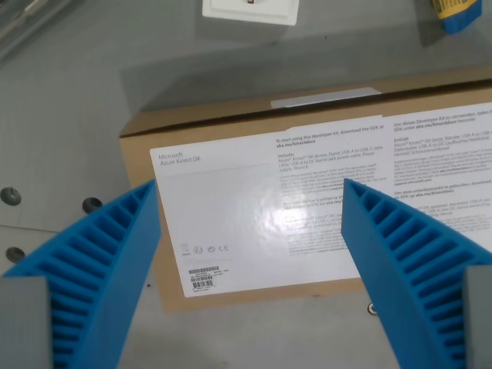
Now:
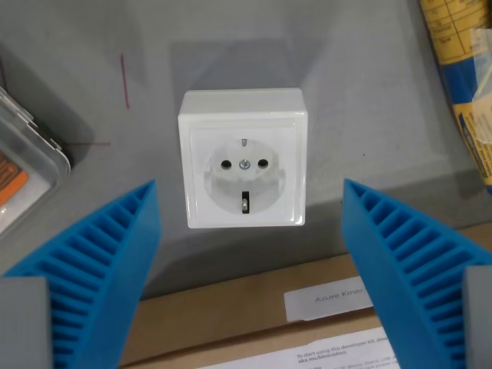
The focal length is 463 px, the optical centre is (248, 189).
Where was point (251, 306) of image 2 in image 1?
[243, 107]
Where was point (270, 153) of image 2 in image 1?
out of view
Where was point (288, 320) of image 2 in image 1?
[272, 107]
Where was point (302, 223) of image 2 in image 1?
[294, 24]
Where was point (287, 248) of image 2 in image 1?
[276, 77]
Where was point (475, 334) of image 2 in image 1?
on the gripper
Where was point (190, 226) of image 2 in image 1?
[204, 14]
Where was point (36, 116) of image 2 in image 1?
out of view
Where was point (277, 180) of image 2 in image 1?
out of view
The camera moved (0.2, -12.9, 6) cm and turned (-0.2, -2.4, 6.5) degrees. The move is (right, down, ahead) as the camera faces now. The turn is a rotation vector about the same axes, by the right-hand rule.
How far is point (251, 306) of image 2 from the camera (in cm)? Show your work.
In image 1: (243, 107)
Lens distortion: small
Without the rotation = (243, 107) rotated by (0.2, 2.4, -6.5) degrees = (253, 105)
Disparity in y = 105 - 306 = -201 px
Pixels from centre = 105 - 189 = -84 px
Depth = (focal length * move down - pixels from centre * move ahead) / disparity = (463 * (-12.9) - (-84) * 6) / (-201) = (-5972.7 - (-504)) / (-201) = -5468.7 / (-201) = 27.2 cm
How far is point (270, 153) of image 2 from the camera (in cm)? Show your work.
In image 1: out of view, so can't triangulate
Estimated depth: about 23.0 cm
